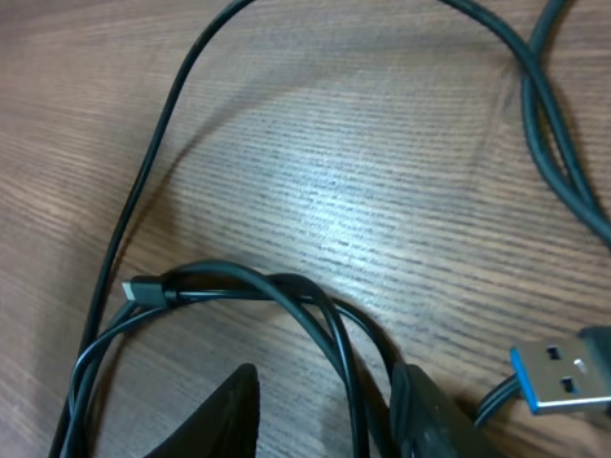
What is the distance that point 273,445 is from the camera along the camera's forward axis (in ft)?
0.38

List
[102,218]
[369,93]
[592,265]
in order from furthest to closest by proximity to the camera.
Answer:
[102,218] > [369,93] > [592,265]

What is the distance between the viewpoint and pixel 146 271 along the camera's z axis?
0.16 metres

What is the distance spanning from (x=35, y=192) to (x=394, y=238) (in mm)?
192

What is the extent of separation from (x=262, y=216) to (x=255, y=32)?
0.08 metres

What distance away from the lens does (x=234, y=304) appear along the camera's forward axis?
13.7 cm

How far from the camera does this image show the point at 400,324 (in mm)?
109

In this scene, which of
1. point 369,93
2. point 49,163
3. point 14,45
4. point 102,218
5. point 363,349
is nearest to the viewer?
point 363,349

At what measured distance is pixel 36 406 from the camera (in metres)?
0.17

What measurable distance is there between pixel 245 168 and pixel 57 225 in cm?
10.6

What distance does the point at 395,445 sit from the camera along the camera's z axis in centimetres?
10.0

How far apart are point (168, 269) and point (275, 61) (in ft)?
0.29

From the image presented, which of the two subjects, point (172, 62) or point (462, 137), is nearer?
point (462, 137)

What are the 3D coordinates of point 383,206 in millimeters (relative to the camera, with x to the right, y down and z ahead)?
(23, -7, 122)

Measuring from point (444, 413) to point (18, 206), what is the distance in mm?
234

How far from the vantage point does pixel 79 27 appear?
10.02 inches

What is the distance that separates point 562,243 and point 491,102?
4.5cm

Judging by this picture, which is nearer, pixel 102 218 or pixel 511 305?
pixel 511 305

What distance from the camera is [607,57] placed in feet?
0.34

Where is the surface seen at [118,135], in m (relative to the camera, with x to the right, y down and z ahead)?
(-0.086, -0.044, 0.199)

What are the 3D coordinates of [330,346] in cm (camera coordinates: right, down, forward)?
(0.7, 3.2, 11.3)

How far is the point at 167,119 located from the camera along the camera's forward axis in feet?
0.59

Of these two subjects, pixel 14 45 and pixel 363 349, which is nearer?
pixel 363 349
